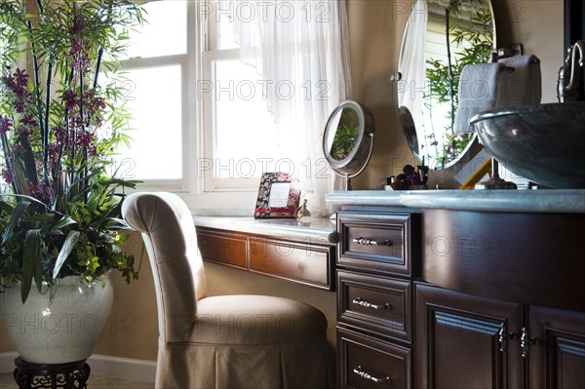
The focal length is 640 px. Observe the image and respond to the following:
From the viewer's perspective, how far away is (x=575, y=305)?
108 cm

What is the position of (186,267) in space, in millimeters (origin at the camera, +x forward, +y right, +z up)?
(2205, -363, -251)

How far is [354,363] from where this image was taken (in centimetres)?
188

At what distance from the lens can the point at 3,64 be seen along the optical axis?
9.52 feet

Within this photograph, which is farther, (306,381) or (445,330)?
(306,381)

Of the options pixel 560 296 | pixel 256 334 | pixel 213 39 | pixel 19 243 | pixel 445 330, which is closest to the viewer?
pixel 560 296

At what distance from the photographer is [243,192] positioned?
10.4 ft

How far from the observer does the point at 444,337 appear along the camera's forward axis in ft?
4.74

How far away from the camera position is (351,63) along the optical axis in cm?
273

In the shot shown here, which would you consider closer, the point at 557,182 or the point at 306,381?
the point at 557,182

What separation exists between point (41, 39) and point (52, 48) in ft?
0.18

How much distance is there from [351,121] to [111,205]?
1.14 m

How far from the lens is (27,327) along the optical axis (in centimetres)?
268

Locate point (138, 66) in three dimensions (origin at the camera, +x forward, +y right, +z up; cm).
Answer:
(343, -82, 68)

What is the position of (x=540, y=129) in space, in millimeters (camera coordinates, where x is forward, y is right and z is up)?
(1136, 438, 115)

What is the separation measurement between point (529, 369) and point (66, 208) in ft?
7.02

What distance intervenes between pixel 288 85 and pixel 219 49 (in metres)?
0.61

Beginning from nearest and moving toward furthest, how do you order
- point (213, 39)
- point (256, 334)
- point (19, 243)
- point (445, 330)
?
point (445, 330) < point (256, 334) < point (19, 243) < point (213, 39)

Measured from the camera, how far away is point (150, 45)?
343 cm

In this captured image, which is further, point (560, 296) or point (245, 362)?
point (245, 362)

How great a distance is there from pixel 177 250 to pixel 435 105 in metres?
1.04

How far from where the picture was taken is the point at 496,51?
6.52 feet

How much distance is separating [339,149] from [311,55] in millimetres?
481
